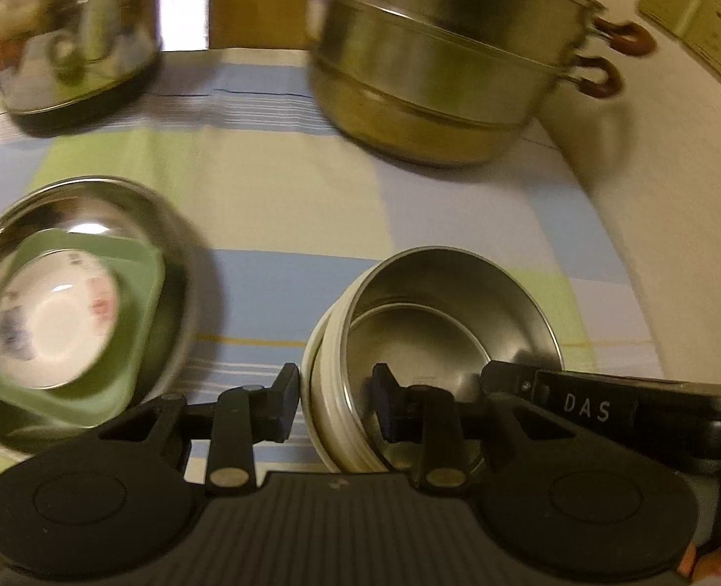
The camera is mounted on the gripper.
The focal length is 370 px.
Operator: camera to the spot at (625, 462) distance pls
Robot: Its depth is about 56 mm.
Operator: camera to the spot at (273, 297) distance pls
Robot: Its depth is about 242 mm.
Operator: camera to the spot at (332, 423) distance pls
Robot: Its depth is about 126 mm.
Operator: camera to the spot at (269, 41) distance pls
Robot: Its depth is about 411 mm.
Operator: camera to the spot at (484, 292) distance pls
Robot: Its depth is about 183 mm.
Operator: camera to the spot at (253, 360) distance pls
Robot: Its depth is about 218 mm.
